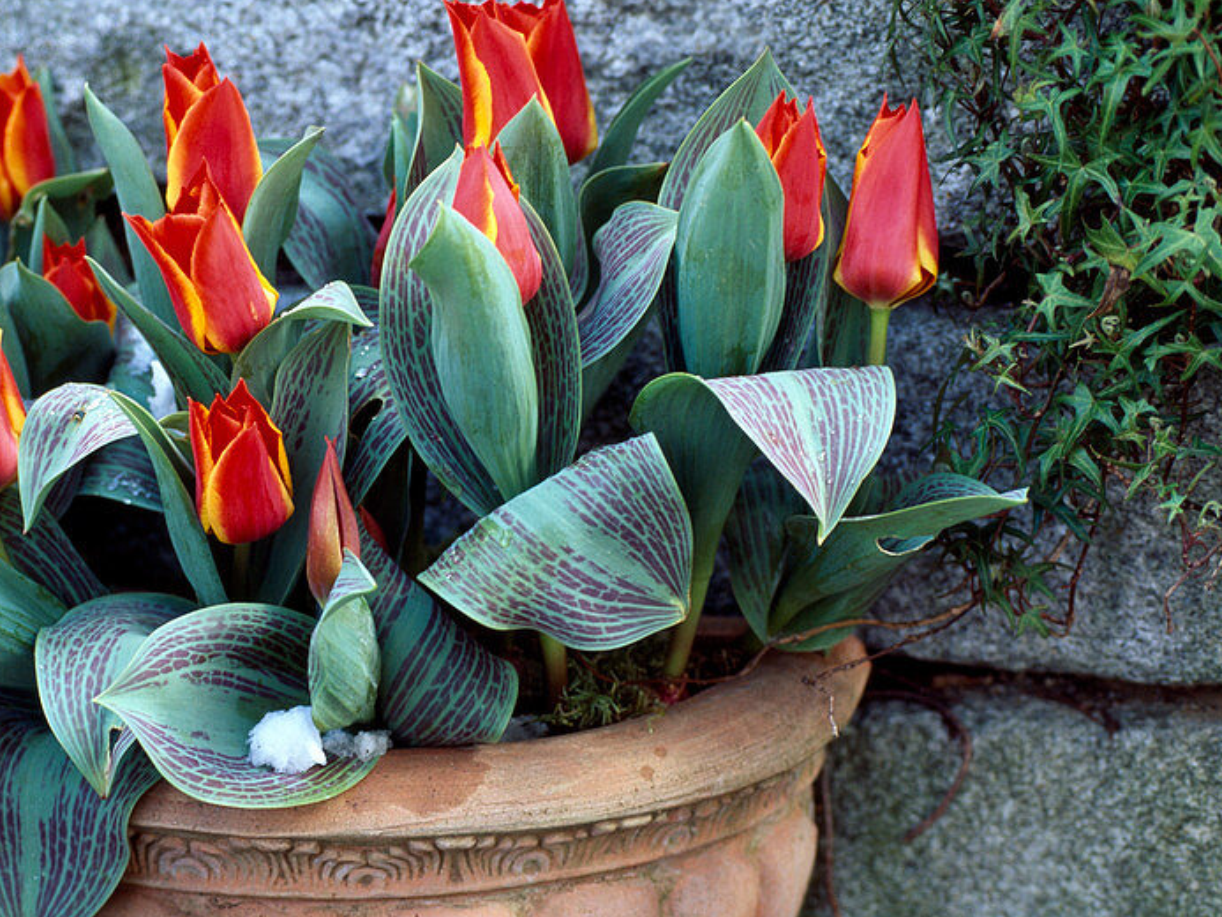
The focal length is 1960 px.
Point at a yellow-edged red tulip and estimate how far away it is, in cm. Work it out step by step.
Position in the image: (891, 214)
Edge pixels: (884, 307), (898, 108)
Apparent span = √((898 − 884)² + (307 − 108)²) = 199 px
Real span ≈ 7.2 cm
Distance = focal length × real span ÷ apparent span = 1960 × 7.2 ÷ 199 = 70.9 cm
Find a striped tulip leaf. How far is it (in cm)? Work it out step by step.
Position in the image: (420, 344)
Edge pixels: (424, 69), (462, 503)
Apparent span = √((462 − 424)² + (503 − 69)²) = 436 px
Real span ≈ 15.6 cm
Distance = focal length × real span ÷ apparent span = 1960 × 15.6 ÷ 436 = 70.1 cm
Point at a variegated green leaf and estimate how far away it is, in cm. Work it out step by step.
Position in the image: (224, 704)
Edge pixels: (157, 628), (309, 801)
Apparent span = √((309 − 157)² + (801 − 628)²) = 230 px
Real span ≈ 7.9 cm
Distance = focal length × real span ÷ apparent span = 1960 × 7.9 ÷ 230 = 67.3 cm
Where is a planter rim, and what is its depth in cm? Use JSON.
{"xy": [443, 778], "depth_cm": 69.5}
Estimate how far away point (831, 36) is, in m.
0.834
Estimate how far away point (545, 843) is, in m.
0.707
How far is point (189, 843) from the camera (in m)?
0.707
